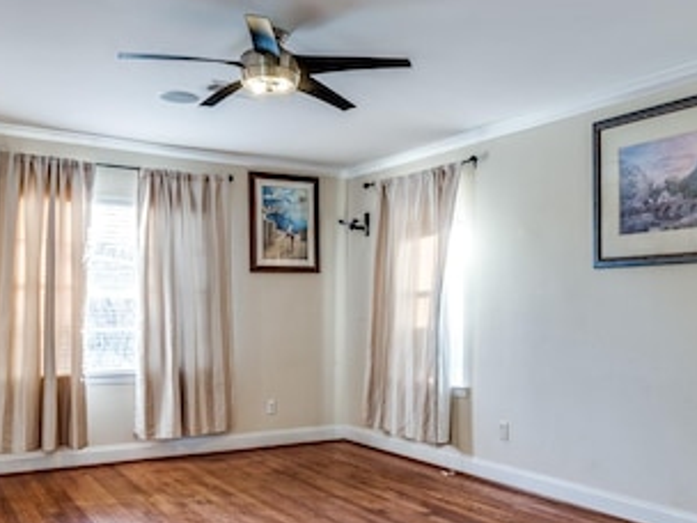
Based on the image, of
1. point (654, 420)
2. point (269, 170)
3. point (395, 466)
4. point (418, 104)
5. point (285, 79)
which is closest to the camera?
point (285, 79)

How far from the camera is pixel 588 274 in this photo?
14.0ft

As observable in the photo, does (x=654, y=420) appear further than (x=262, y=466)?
No

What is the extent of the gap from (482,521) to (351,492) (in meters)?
1.03

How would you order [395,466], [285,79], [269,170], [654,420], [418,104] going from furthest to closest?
[269,170] > [395,466] > [418,104] > [654,420] > [285,79]

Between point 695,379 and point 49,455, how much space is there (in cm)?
453

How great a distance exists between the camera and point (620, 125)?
411 cm

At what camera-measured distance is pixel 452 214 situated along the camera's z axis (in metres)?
5.25

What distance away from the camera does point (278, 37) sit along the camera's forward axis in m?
3.14

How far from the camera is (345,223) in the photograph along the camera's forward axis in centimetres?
661

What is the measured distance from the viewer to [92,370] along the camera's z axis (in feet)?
17.9

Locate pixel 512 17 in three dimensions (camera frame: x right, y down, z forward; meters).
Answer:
(0.75, -1.10, 3.19)

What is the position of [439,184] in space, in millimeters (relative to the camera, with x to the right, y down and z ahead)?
(710, -587, 5401)

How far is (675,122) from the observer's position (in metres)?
3.82

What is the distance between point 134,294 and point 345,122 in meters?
2.22

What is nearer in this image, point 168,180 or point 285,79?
point 285,79

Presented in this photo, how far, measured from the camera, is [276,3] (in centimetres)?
308

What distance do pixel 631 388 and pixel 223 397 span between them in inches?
131

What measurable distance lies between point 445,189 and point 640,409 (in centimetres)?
222

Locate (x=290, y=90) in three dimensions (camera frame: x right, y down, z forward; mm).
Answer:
(-269, -788, 3288)

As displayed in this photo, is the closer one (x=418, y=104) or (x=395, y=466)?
(x=418, y=104)

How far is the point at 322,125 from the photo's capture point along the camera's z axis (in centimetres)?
503

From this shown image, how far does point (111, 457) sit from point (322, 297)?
7.64 ft
